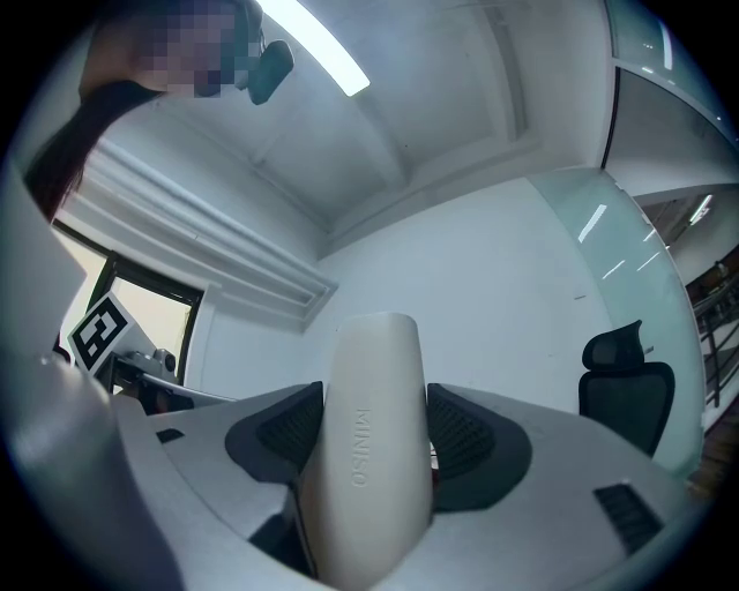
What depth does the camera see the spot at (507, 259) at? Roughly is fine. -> 1.1 m
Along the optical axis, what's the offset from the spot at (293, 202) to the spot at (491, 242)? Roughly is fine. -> -1.2 m
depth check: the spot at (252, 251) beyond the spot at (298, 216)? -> no
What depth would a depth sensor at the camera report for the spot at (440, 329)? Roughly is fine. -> 1.2 m
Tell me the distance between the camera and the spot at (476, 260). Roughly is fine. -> 1.2 m
